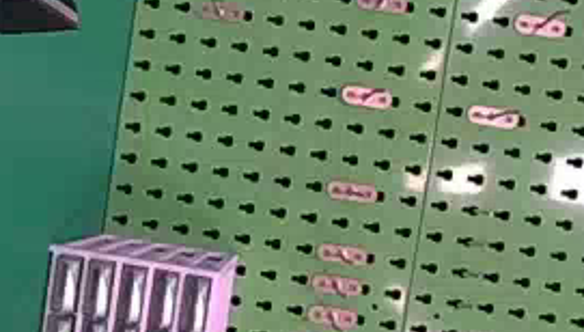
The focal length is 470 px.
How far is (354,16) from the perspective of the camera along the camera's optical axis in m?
0.61

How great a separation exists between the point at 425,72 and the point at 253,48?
22.8 centimetres

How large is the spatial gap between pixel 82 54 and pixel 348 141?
0.34 meters

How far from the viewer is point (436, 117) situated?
1.960ft

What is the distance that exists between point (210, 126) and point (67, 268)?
0.835 ft

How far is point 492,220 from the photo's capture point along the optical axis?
586 millimetres

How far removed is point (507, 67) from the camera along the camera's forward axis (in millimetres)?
598

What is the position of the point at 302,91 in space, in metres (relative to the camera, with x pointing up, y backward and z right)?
(0.098, -0.625, 0.014)

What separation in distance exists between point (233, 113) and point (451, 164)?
0.963ft

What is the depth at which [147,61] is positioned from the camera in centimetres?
64.1

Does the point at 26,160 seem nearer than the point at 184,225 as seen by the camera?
Yes

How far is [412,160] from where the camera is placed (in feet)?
1.95

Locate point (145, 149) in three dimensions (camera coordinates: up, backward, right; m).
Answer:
(0.021, -0.627, -0.196)

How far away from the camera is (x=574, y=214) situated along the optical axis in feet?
1.91

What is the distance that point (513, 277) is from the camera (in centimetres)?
58.0

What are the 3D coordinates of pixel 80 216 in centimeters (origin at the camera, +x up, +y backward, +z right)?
(-6.8, -61.5, -28.0)

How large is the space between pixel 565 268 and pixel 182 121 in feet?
1.75

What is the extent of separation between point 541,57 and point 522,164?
0.14 m

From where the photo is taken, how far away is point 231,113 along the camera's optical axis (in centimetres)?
63.5
